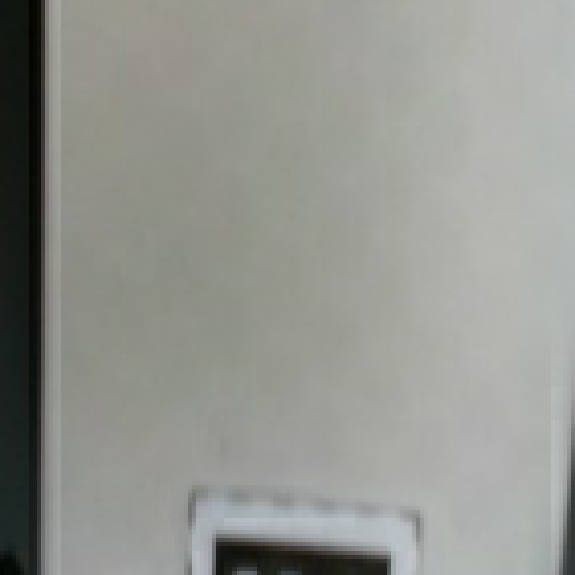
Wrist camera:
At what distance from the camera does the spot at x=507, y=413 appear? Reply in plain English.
The range from the camera to the spot at x=507, y=413 is 0.07m.
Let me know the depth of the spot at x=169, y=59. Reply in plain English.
Measured from the camera, the spot at x=169, y=59 is 0.07m away.
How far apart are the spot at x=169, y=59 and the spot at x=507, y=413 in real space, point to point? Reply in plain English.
Measured point to point, the spot at x=169, y=59 and the spot at x=507, y=413 are 0.04m apart.
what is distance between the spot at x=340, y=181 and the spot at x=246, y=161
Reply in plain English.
As the crow flies, the spot at x=340, y=181 to the spot at x=246, y=161 is 0.01m.
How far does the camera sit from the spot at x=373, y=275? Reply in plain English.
The spot at x=373, y=275 has a depth from the camera of 0.07m.
